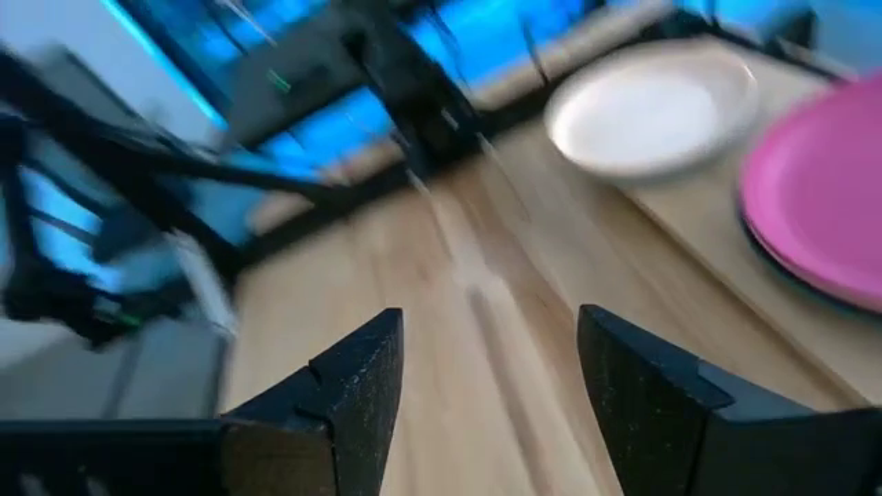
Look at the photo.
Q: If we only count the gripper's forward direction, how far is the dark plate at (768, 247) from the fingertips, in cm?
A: 16.9 cm.
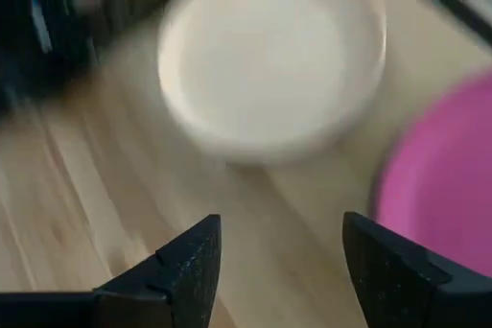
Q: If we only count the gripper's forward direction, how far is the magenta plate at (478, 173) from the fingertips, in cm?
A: 8.7 cm.
